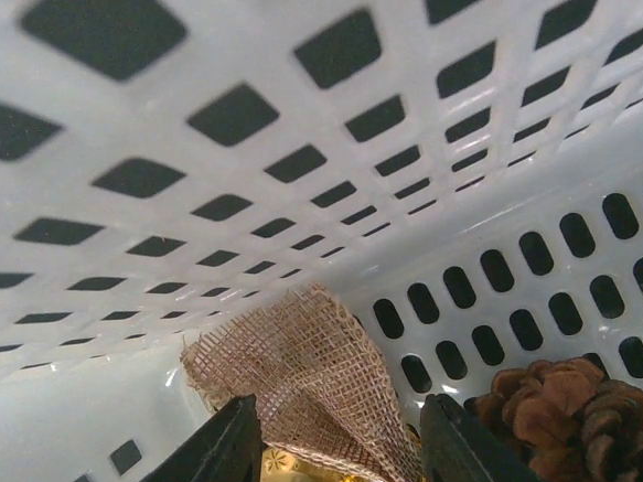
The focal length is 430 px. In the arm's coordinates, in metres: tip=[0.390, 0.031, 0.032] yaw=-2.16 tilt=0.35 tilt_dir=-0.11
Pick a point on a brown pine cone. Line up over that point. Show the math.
Brown pine cone: at (593, 436)
Going straight down, the gripper lands at: (344, 406)
Offset right in the picture ≈ 0.048 m
Offset up in the picture ≈ 0.006 m (as if seen from straight overhead; perspective puts the point's pixel below the landing spot)
Picture right, in the arm's axes = (cos(yaw), sin(yaw)) = (cos(-2.16), sin(-2.16)) = (-0.556, -0.831)
Picture up, in the arm's axes = (-sin(yaw), cos(yaw)) = (0.831, -0.556)
Move = offset right * picture right + offset up * picture up = 0.048 * (-0.556, -0.831) + 0.006 * (0.831, -0.556) = (-0.022, -0.043) m
Goal = tip + move = (0.390, 0.031) + (-0.022, -0.043) = (0.368, -0.012) m
Distance to move = sqrt((-0.022)^2 + (-0.043)^2) = 0.048 m
Lined up before the move (within 0.02 m)? 0.048 >= 0.02, so no
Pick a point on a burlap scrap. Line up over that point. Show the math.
Burlap scrap: at (300, 353)
Going straight down, the gripper lands at: (344, 406)
Offset right in the picture ≈ -0.010 m
Offset up in the picture ≈ 0.011 m
Picture right, in the arm's axes = (cos(yaw), sin(yaw)) = (cos(-2.16), sin(-2.16)) = (-0.556, -0.831)
Picture up, in the arm's axes = (-sin(yaw), cos(yaw)) = (0.831, -0.556)
Move = offset right * picture right + offset up * picture up = -0.010 * (-0.556, -0.831) + 0.011 * (0.831, -0.556) = (0.015, 0.002) m
Goal = tip + move = (0.390, 0.031) + (0.015, 0.002) = (0.405, 0.033) m
Distance to move = sqrt(0.015^2 + 0.002^2) = 0.015 m
Lined up before the move (within 0.02 m)? 0.015 < 0.02, so yes
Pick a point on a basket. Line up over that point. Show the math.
Basket: at (467, 164)
Going straight down, the gripper lands at: (344, 406)
Offset right in the picture ≈ 0.024 m
Offset up in the picture ≈ 0.053 m
Picture right, in the arm's axes = (cos(yaw), sin(yaw)) = (cos(-2.16), sin(-2.16)) = (-0.556, -0.831)
Picture up, in the arm's axes = (-sin(yaw), cos(yaw)) = (0.831, -0.556)
Move = offset right * picture right + offset up * picture up = 0.024 * (-0.556, -0.831) + 0.053 * (0.831, -0.556) = (0.031, -0.049) m
Goal = tip + move = (0.390, 0.031) + (0.031, -0.049) = (0.421, -0.018) m
Distance to move = sqrt(0.031^2 + (-0.049)^2) = 0.058 m
Lined up before the move (within 0.02 m)? 0.058 >= 0.02, so no
